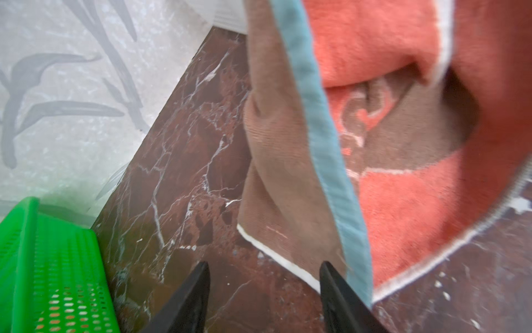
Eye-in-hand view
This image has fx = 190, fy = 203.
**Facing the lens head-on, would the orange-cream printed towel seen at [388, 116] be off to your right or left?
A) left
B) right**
A)

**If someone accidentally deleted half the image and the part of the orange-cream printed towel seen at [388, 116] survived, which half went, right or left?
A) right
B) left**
B)

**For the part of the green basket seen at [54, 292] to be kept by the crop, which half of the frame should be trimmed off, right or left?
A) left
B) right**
B)

